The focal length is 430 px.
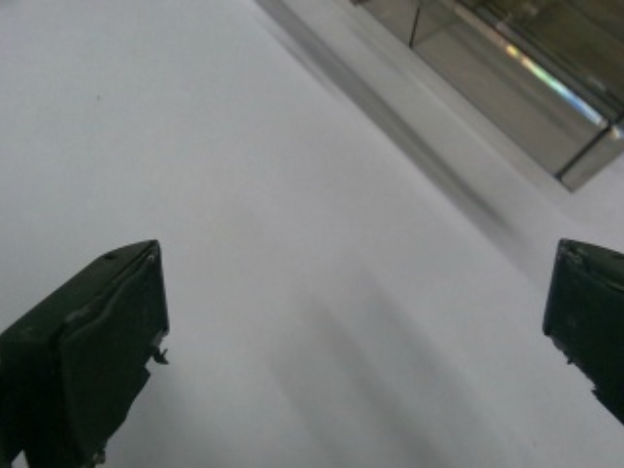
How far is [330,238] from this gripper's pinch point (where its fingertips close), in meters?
0.04

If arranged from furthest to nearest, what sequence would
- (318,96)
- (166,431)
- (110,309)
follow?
(318,96), (166,431), (110,309)

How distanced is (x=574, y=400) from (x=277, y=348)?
9.8 centimetres

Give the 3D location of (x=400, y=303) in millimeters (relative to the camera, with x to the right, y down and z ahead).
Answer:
(31, 24, 146)

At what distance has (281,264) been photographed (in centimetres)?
15.0

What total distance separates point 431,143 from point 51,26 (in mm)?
180

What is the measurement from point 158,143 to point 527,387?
160 mm

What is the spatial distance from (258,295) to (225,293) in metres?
0.01

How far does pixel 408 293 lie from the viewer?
14.8 cm

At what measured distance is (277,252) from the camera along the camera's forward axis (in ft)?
0.50

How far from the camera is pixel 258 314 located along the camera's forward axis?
142mm

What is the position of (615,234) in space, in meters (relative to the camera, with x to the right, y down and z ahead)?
(0.118, 0.000, 0.162)

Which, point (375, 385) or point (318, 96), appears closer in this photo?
point (375, 385)

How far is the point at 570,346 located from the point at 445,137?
11.6cm

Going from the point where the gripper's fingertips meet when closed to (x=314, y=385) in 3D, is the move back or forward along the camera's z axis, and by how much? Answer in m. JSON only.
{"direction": "forward", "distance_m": 0.021}

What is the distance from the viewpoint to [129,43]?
0.19m

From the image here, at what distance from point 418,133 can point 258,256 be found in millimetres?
86

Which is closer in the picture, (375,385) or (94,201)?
(375,385)

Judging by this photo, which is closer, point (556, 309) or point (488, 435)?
point (556, 309)

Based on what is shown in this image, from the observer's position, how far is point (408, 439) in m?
0.13

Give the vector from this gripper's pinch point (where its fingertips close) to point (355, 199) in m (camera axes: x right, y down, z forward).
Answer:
(0.006, -0.020, 0.051)

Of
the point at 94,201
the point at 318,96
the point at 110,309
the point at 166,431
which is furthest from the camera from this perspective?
the point at 318,96

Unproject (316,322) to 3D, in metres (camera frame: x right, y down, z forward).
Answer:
(0.002, 0.030, 0.142)

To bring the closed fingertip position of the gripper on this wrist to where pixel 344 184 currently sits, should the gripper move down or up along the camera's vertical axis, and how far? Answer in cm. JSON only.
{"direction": "up", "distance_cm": 2.6}

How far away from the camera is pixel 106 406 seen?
0.221ft

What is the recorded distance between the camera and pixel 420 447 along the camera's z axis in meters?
0.13

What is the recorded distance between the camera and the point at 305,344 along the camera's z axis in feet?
0.46
